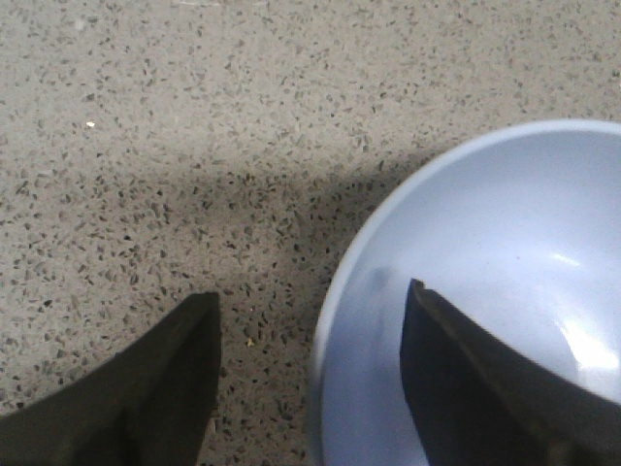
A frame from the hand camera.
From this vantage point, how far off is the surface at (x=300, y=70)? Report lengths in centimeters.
17.4 cm.
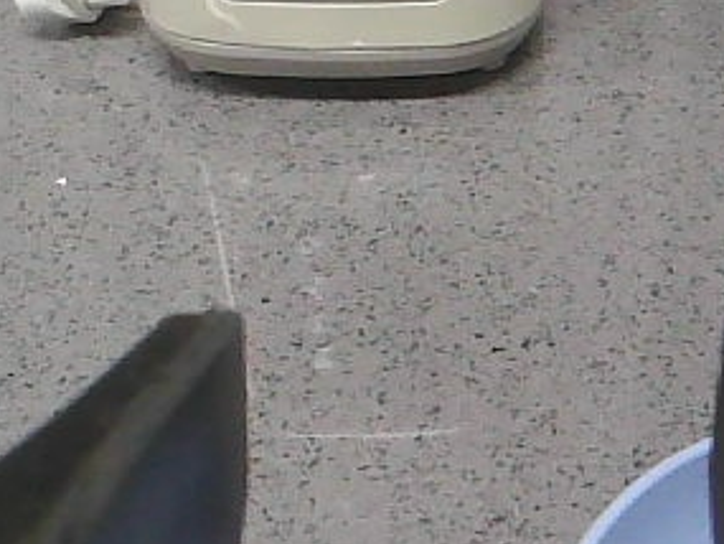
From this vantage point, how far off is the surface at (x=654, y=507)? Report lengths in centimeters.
25.4 cm.
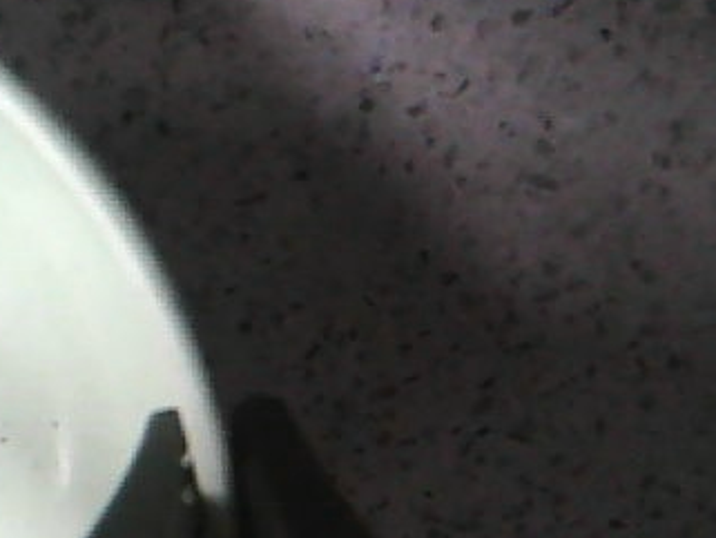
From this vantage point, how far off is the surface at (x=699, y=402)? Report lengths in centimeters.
16.6 cm.
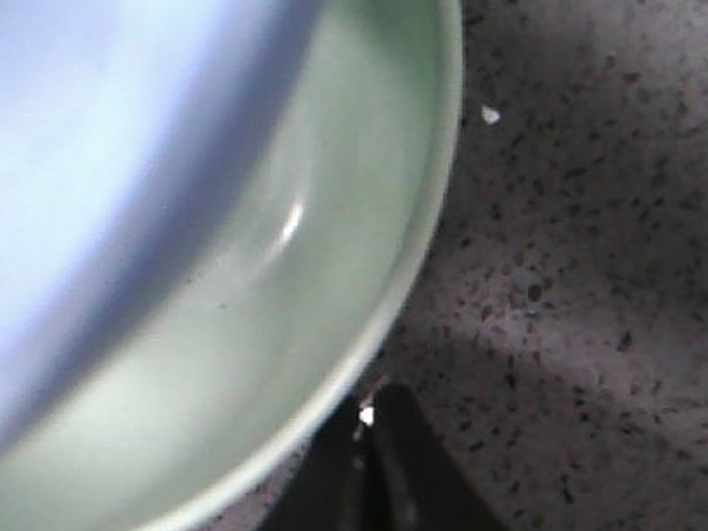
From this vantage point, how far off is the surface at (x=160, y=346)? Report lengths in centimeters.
15.3 cm.
